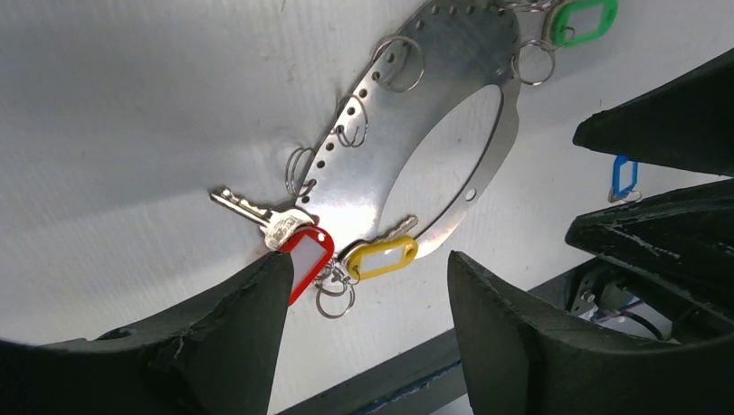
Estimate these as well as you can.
**Question:** Can you see whether the red-tagged key seen at <304, 257> or the point at <28, 274> is farther from the camera?
**Answer:** red-tagged key seen at <304, 257>

**Question:** From the camera, how far is the point at <440, 311>? Give it in millimetres.
**Answer:** 305

**Question:** is the point at <702, 328> more distant from the lens than the point at <615, 82>
Reply YES or NO.
**Answer:** YES

